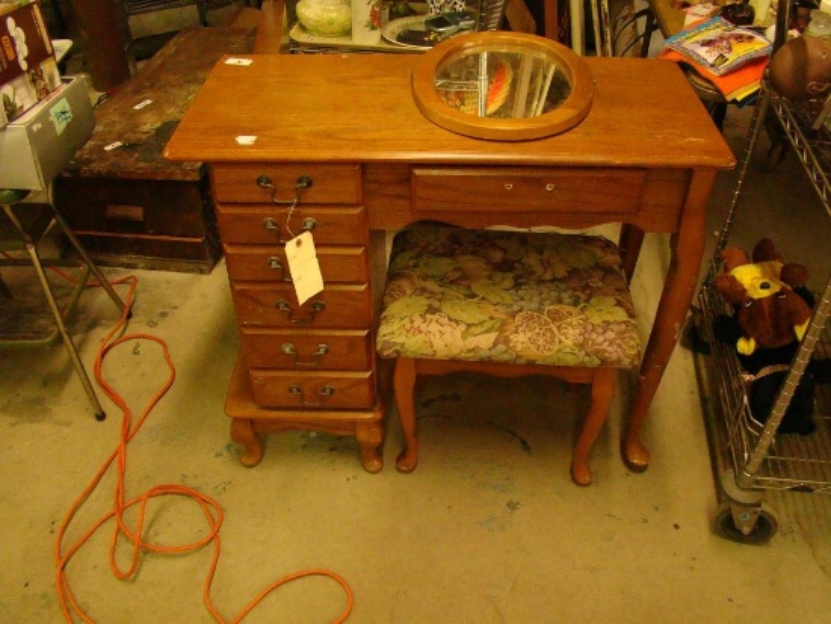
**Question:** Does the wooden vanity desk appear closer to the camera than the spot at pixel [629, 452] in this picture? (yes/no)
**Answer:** Yes

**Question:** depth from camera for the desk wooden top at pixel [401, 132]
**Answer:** Close to 2.03 m.

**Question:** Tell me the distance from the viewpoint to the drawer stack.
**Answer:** The depth is 2.21 m.

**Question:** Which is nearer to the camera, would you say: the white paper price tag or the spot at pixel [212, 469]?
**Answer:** Should be the white paper price tag.

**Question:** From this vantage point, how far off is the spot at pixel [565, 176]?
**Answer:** 2.00 m or so.

